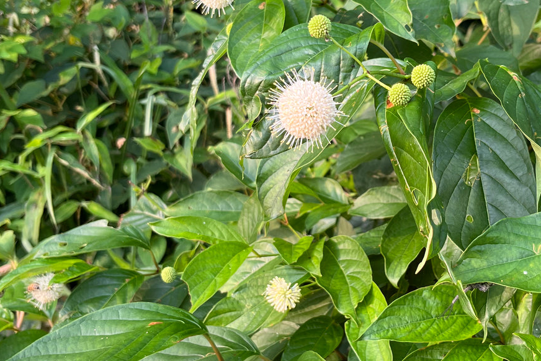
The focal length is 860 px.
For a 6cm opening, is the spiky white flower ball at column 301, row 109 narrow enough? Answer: Yes.
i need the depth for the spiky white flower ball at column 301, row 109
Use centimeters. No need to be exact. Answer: 39cm.
